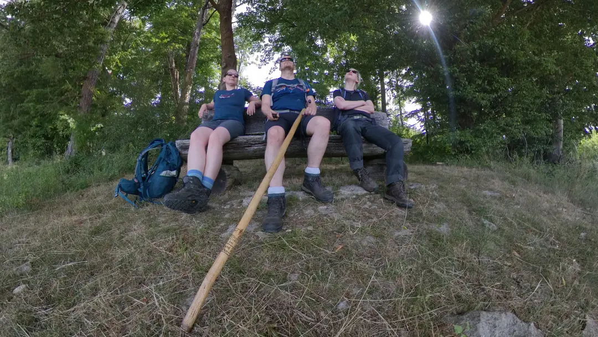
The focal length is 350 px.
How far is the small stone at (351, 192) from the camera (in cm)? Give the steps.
Edges: (337, 196), (369, 192)
Actual span ≈ 33.2 cm
Span in pixels = √((369 - 337)² + (196 - 192)²) = 32 px
Distance from the camera = focal length × actual span / span in pixels = 350 × 33.2 / 32 = 363.1 cm
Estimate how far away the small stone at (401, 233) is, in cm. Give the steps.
Edges: (393, 234), (412, 232)
Actual span ≈ 15.1 cm
Span in pixels = √((412 - 393)² + (234 - 232)²) = 19 px
Distance from the camera = focal length × actual span / span in pixels = 350 × 15.1 / 19 = 278.2 cm
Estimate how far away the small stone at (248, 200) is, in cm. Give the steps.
Edges: (241, 203), (267, 196)
Actual span ≈ 26.4 cm
Span in pixels = √((267 - 241)² + (203 - 196)²) = 27 px
Distance from the camera = focal length × actual span / span in pixels = 350 × 26.4 / 27 = 342.2 cm
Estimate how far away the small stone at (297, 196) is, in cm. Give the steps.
Edges: (285, 195), (309, 196)
Actual span ≈ 24.5 cm
Span in pixels = √((309 - 285)² + (196 - 195)²) = 24 px
Distance from the camera = focal length × actual span / span in pixels = 350 × 24.5 / 24 = 357.3 cm
